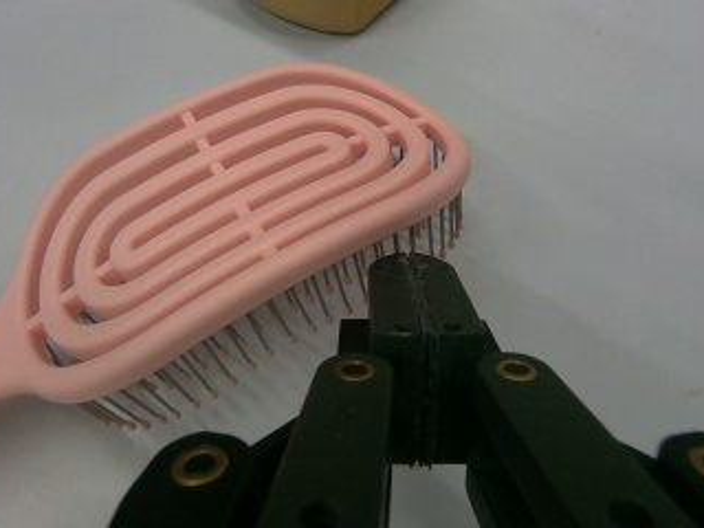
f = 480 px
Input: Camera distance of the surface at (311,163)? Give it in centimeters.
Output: 9.7
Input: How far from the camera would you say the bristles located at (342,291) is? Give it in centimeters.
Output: 11.5
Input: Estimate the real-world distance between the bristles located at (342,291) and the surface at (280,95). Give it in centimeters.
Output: 5.6
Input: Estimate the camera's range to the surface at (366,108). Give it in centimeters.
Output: 10.9
